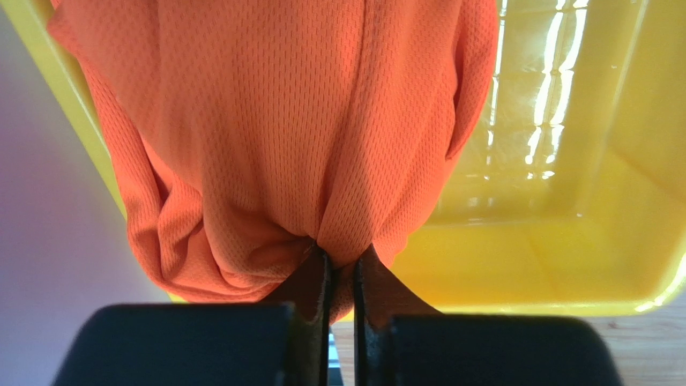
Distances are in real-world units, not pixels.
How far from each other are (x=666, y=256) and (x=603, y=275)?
1.10 inches

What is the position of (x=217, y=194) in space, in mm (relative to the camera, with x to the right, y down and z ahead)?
(-44, -1, 118)

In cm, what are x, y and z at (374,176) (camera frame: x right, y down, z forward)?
(0.8, -0.6, 11.1)

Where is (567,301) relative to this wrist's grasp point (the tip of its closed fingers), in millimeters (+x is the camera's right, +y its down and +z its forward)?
(107, 32, 18)

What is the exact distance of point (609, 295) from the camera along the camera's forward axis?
16.6cm

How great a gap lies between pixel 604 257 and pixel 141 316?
8.50 inches

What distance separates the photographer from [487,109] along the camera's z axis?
7.01 inches

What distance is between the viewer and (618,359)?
286 millimetres

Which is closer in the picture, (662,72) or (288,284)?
(288,284)

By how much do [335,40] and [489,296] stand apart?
141 mm

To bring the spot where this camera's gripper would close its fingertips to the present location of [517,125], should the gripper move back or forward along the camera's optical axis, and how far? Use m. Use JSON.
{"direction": "forward", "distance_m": 0.032}

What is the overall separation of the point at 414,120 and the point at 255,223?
67mm

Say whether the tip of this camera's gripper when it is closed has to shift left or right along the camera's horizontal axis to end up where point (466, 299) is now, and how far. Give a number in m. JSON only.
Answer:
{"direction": "right", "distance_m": 0.060}

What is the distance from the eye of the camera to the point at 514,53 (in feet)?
0.534

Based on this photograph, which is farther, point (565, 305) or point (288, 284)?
point (565, 305)

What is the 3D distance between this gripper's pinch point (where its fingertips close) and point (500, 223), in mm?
115

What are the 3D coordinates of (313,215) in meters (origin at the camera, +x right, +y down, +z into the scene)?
(-0.012, 0.007, 0.121)

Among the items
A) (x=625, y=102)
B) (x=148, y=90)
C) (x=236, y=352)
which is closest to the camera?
(x=236, y=352)

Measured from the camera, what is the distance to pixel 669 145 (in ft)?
0.480

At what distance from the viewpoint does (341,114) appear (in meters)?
0.108

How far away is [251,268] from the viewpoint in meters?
0.128

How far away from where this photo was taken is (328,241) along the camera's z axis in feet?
0.383

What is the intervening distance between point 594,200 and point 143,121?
22.4 cm

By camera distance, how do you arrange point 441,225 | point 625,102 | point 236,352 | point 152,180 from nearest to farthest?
point 236,352 < point 152,180 < point 625,102 < point 441,225

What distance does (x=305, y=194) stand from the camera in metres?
0.119

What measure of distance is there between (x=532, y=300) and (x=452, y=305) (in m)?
0.039

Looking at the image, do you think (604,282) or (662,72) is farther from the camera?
(604,282)
